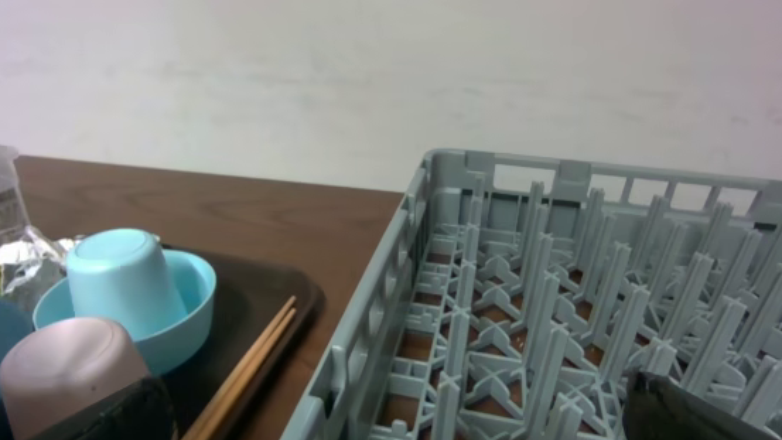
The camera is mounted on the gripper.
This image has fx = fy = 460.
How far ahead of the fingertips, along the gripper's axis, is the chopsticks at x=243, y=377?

16.9 cm.

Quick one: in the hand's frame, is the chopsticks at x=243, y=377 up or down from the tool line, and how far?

Down 13.4 cm.

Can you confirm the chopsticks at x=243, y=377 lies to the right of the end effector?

Nope.

